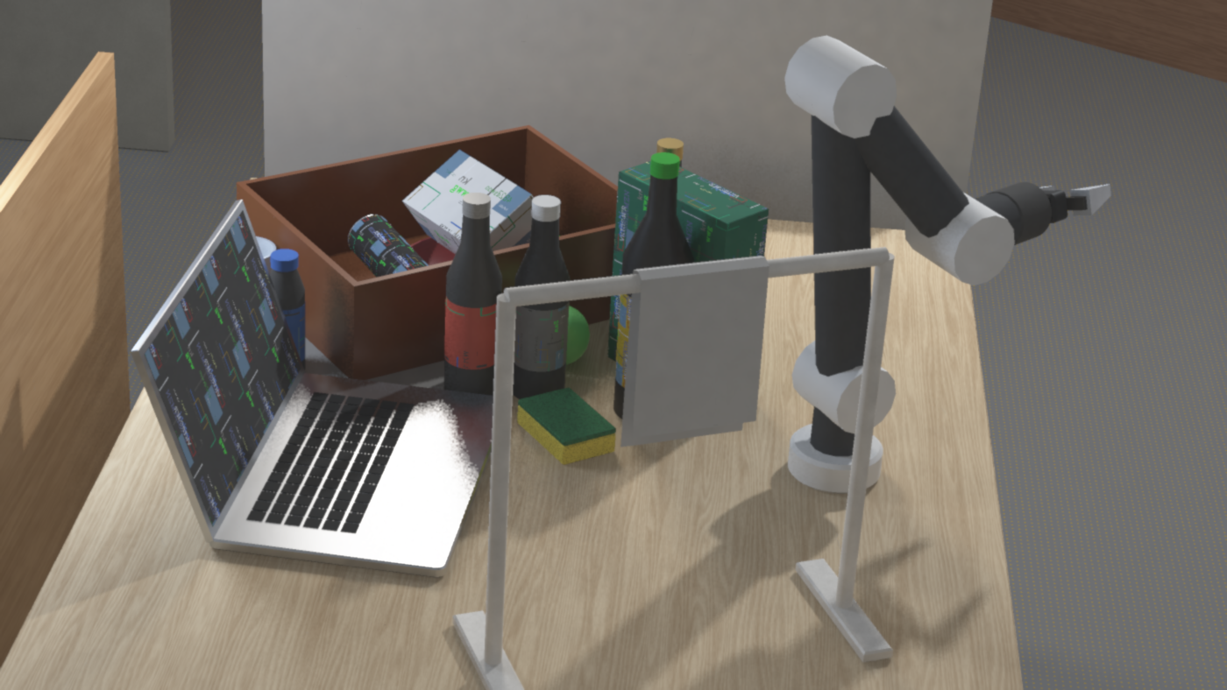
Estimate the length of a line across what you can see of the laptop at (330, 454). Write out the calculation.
True span ≈ 36.8 cm
Opposite edges: (154, 317), (454, 551)
Apparent span = √((454 - 154)² + (551 - 317)²) = 380 px
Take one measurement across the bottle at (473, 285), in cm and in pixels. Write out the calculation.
True span ≈ 22.8 cm
Opposite edges: (471, 393), (476, 193)
Apparent span = √((476 - 471)² + (393 - 193)²) = 200 px
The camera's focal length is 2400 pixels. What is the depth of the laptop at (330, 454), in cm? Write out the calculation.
Distance = focal length · true span / apparent span = 2400 · 36.8 / 380 = 232.4 cm
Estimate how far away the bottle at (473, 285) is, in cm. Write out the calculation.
Distance = focal length · true span / apparent span = 2400 · 22.8 / 200 = 273.6 cm
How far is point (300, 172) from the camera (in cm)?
285.2
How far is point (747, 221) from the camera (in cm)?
255.0
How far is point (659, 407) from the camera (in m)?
2.11
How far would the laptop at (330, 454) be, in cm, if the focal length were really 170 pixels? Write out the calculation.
Distance = focal length · true span / apparent span = 170 · 36.8 / 380 = 16.5 cm
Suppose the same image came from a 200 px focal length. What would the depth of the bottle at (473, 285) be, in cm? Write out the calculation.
Distance = focal length · true span / apparent span = 200 · 22.8 / 200 = 22.8 cm
